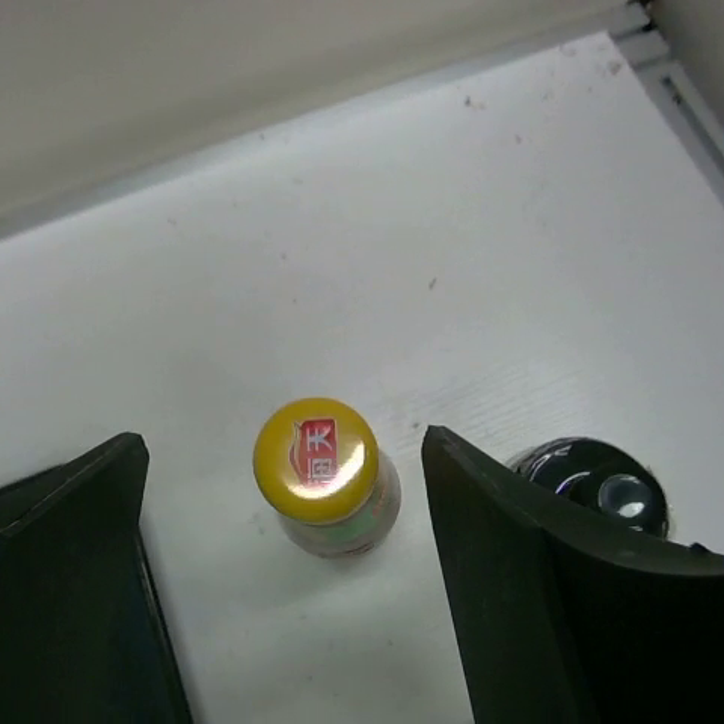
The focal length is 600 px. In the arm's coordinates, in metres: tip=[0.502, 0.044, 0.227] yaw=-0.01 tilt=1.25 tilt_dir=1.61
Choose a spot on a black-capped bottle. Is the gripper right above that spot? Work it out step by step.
Black-capped bottle: pixel (595, 477)
Going straight down, the gripper lands at: (288, 451)
Error right in the image ≈ 0.094 m
Error up in the image ≈ 0.000 m
Image right, in the arm's axes = (cos(yaw), sin(yaw)) = (cos(-0.01), sin(-0.01)) = (1.000, -0.010)
Image up, in the arm's axes = (-sin(yaw), cos(yaw)) = (0.010, 1.000)
Move = error right × image right + error up × image up = 0.094 × (1.000, -0.010) + 0.000 × (0.010, 1.000) = (0.094, -0.001) m
Goal = tip + move = (0.502, 0.044) + (0.094, -0.001) = (0.596, 0.043) m
Distance to move = √(0.094² + (-0.001)²) = 0.094 m
Lined up (within 0.02 m)? 0.094 ≥ 0.02, so no
